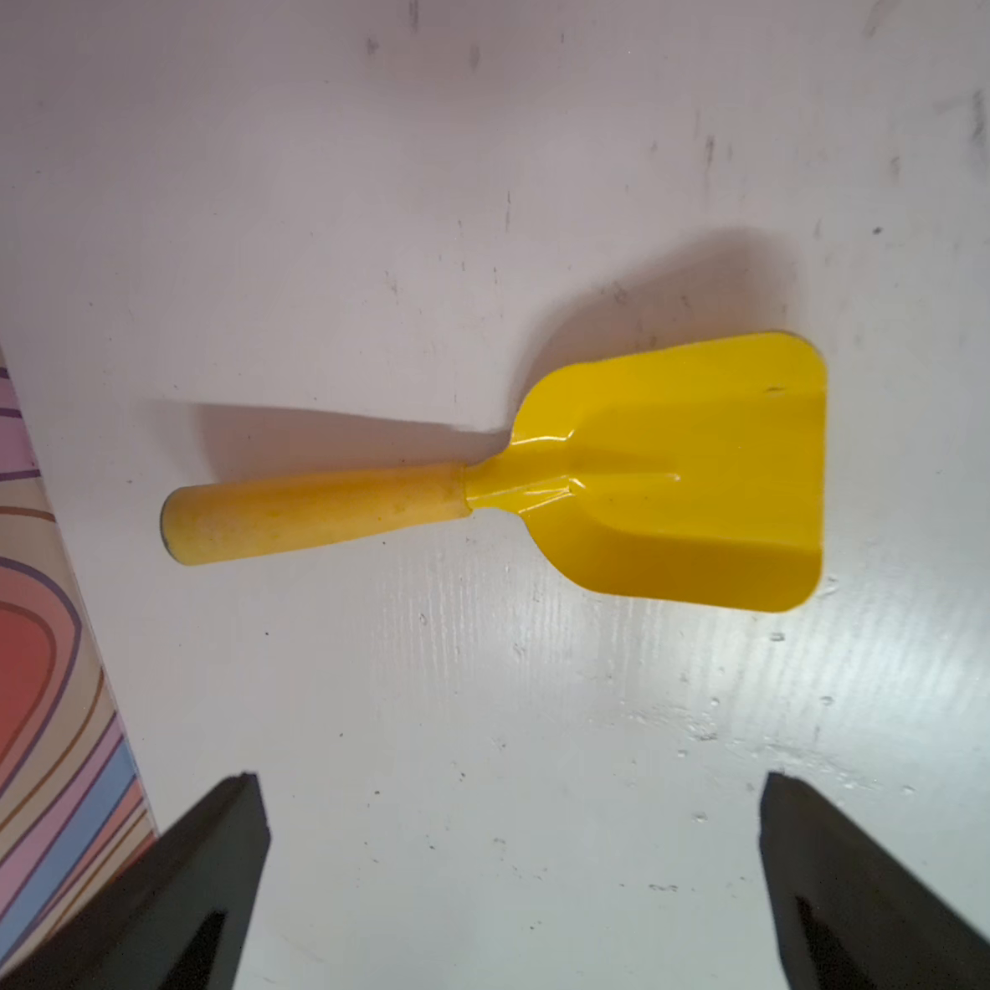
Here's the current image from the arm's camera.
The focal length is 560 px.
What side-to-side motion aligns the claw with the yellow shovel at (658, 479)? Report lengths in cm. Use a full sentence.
The horizontal offset in the image from the tool tip to the yellow shovel at (658, 479) is 4.3 centimeters right.
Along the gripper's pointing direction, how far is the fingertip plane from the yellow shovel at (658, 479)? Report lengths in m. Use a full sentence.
Looking down the gripper's axis, the fingertips are behind the yellow shovel at (658, 479) by 0.082 meters.
